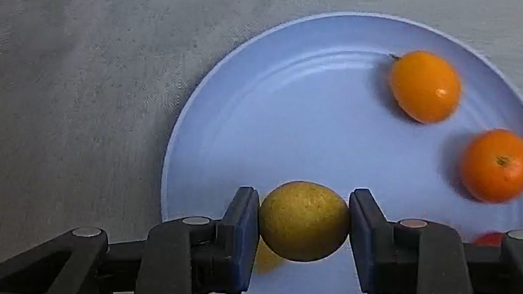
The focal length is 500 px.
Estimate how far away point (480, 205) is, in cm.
24.1
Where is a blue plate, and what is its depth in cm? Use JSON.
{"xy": [300, 101], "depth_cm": 26.2}
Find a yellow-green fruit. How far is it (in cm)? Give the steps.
Location: (304, 219)
Edge pixels: (304, 181), (304, 261)
Apparent size = 261 - 181 = 80 px
Actual size ≈ 2.2 cm
Distance from the camera = focal length · actual size / apparent size = 500 · 2.2 / 80 = 13.8 cm
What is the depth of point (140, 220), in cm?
22.9
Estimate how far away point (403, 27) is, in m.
0.271
